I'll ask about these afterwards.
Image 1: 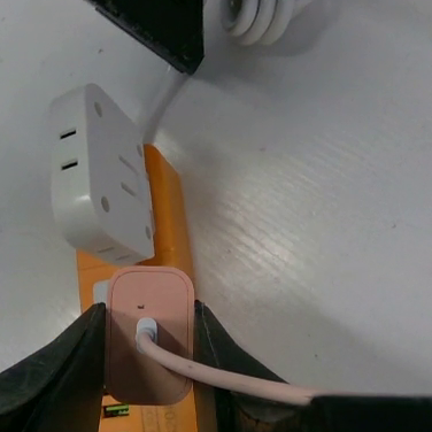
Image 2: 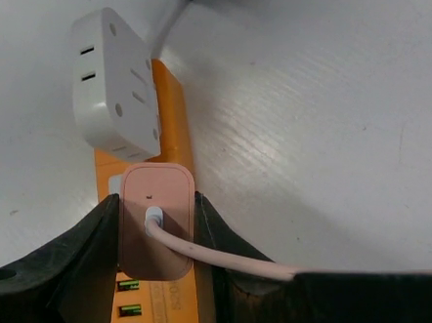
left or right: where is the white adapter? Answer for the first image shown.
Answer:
left
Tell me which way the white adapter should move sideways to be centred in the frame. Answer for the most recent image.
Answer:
right
